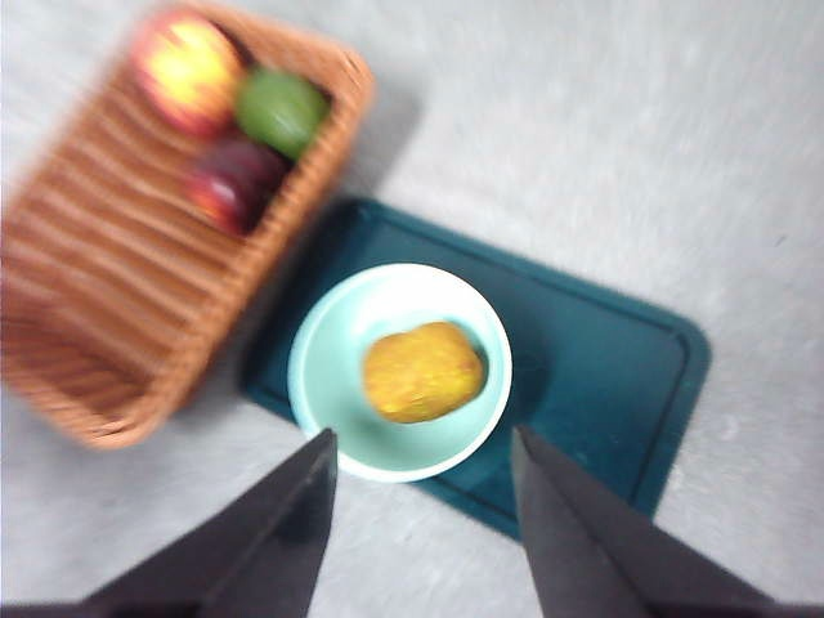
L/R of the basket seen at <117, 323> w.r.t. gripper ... left
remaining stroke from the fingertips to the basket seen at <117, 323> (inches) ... 10.7
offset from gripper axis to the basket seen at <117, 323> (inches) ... left: 8.4, down: 3.4
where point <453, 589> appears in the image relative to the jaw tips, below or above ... below
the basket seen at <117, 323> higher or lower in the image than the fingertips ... higher
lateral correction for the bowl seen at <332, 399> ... left
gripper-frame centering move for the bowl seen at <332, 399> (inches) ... left: 2.1, down: 4.1
